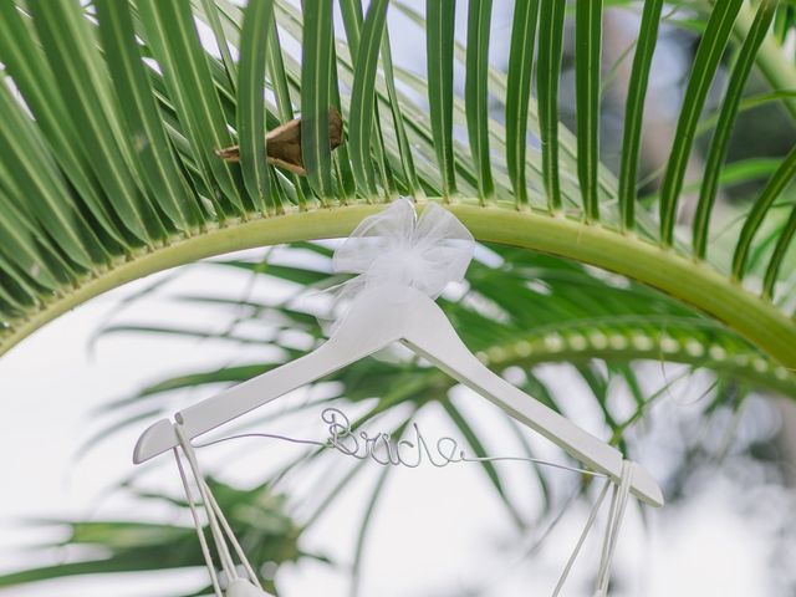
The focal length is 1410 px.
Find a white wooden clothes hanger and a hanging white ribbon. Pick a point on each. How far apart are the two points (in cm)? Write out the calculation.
White wooden clothes hanger: at (413, 327), depth ≈ 116.8 cm
Hanging white ribbon: at (403, 251), depth ≈ 122.0 cm
Offset in the image plane ≈ 6.5 cm
Depth offset = 122.0 - 116.8 = 5.2 cm
Distance = √(offset in the image plane² + depth offset²) = √(6.5² + 5.2²) = 8.3 cm
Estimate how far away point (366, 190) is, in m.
1.26
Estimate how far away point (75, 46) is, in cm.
106.6
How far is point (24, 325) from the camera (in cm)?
116.7
